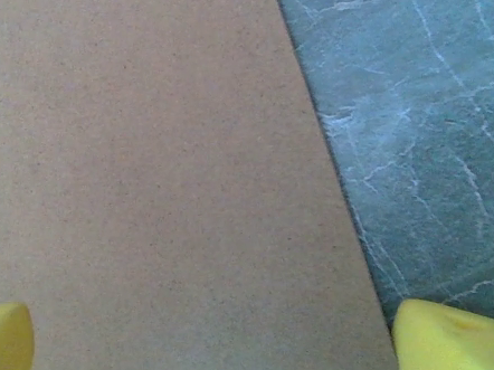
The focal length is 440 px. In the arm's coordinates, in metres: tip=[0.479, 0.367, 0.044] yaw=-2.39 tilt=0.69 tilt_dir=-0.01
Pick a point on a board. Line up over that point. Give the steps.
Board: at (73, 117)
Where the gripper would land: (251, 299)
Offset right in the image ≈ -0.060 m
Offset up in the image ≈ 0.048 m
Image right, in the arm's axes = (cos(yaw), sin(yaw)) = (cos(-2.39), sin(-2.39)) = (-0.731, -0.683)
Image up, in the arm's axes = (-sin(yaw), cos(yaw)) = (0.683, -0.731)
Move = offset right × image right + offset up × image up = -0.060 × (-0.731, -0.683) + 0.048 × (0.683, -0.731) = (0.077, 0.006) m
Target = tip + move = (0.479, 0.367) + (0.077, 0.006) = (0.556, 0.373) m
Distance to move = √(0.077² + 0.006²) = 0.077 m
Already lined up (within 0.02 m)? 0.077 ≥ 0.02, so no
